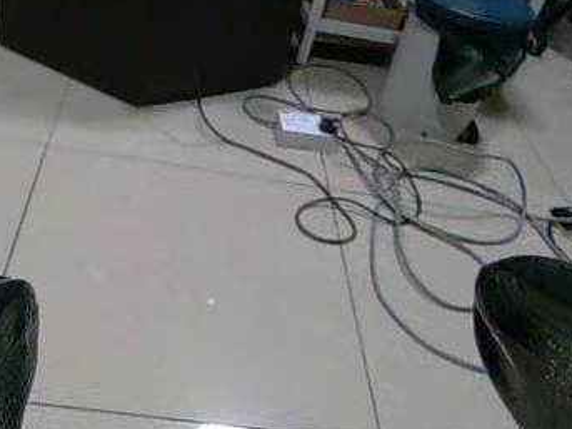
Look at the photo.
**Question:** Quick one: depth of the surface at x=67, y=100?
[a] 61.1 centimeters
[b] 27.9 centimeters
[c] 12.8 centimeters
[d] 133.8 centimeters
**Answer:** [d]

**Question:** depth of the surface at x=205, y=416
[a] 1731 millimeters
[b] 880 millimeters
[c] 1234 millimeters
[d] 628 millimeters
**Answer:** [b]

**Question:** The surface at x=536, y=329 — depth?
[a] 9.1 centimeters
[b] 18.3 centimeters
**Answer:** [a]

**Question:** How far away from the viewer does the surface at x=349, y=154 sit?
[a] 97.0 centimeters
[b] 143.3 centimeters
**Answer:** [b]

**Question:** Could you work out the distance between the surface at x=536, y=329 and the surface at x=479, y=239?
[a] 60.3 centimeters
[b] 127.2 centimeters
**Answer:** [b]

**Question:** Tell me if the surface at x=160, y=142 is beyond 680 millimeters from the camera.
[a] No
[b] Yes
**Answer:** [b]

